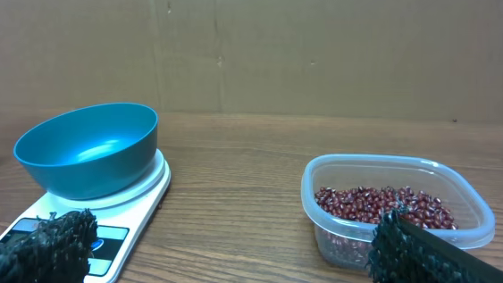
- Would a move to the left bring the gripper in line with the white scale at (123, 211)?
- Yes.
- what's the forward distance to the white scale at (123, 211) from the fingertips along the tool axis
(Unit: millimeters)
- 194mm.
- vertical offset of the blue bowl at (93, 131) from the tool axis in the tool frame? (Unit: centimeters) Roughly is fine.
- Down: 12cm.
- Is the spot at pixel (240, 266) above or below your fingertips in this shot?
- Below.
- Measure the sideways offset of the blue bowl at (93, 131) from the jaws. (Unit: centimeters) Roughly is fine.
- Left: 22cm.
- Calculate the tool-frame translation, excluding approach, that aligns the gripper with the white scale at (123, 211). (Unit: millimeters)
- Left: 135mm / down: 168mm.
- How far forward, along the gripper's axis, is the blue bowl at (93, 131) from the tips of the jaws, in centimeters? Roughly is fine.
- 32cm.
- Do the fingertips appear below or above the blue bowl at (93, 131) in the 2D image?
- Below.
